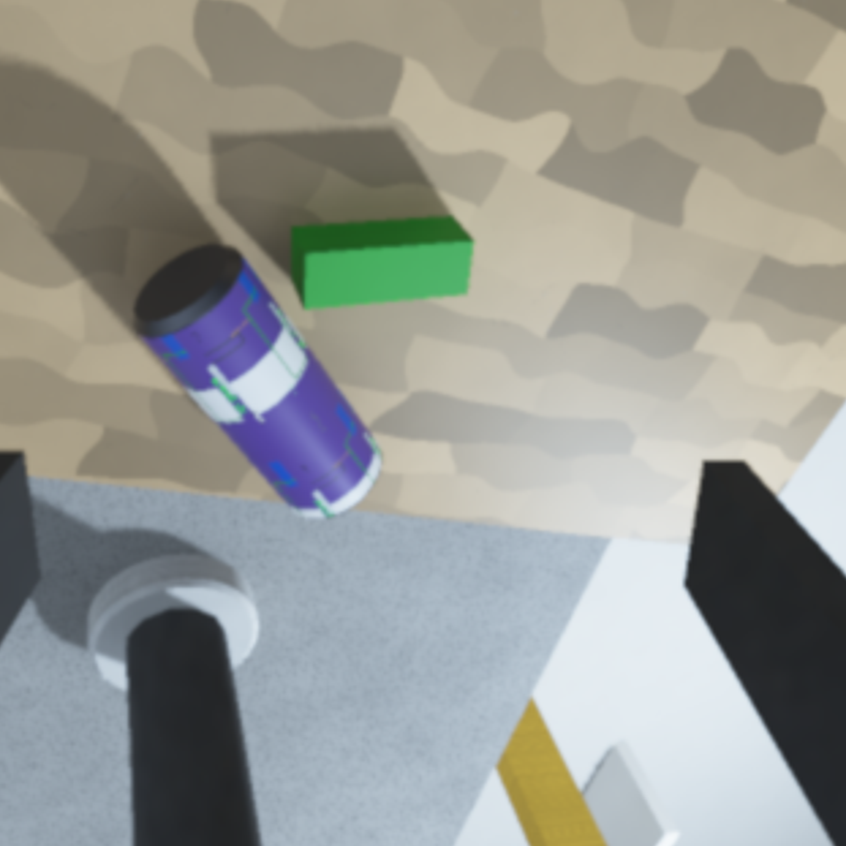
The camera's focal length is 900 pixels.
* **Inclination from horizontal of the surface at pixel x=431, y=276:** 0°
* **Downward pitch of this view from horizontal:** 49°
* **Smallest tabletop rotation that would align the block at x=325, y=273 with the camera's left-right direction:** 5°
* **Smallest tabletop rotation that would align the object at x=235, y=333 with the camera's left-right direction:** 64°
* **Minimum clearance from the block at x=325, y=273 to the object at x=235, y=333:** 8 mm
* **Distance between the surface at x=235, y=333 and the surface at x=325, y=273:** 49 mm
